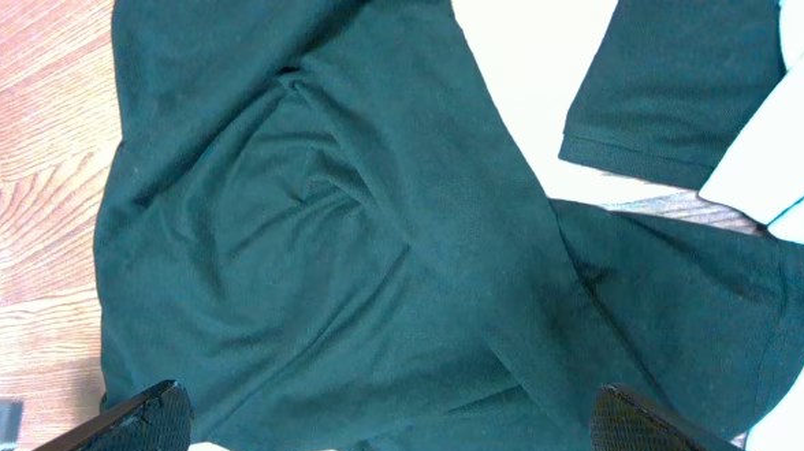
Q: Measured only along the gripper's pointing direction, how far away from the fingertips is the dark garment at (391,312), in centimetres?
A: 20.0 cm
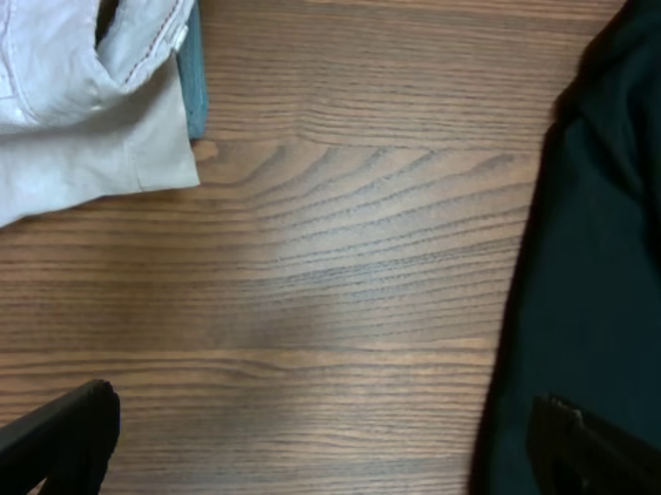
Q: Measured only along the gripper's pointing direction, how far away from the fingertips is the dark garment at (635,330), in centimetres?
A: 16.6 cm
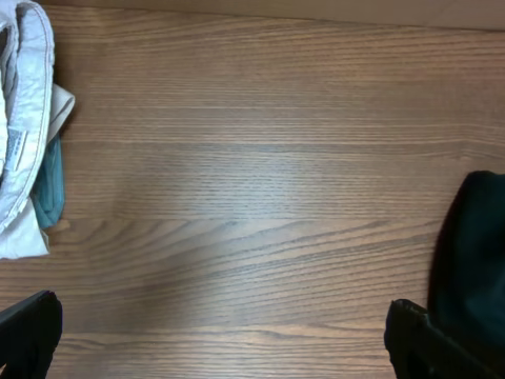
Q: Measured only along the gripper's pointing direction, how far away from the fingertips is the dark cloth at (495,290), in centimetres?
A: 22.6 cm
